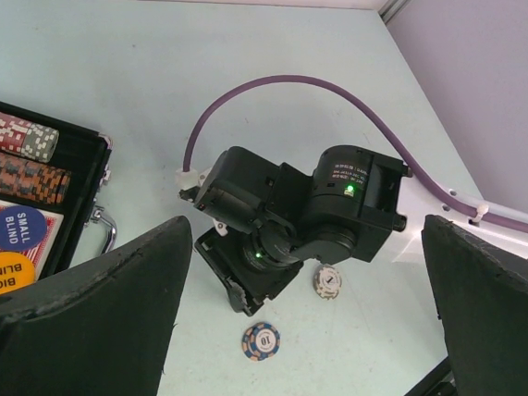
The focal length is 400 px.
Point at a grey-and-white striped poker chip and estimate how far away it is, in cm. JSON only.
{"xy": [42, 136], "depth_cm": 42.2}
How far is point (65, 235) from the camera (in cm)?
40.3
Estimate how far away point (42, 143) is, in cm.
42.1
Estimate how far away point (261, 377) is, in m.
0.48
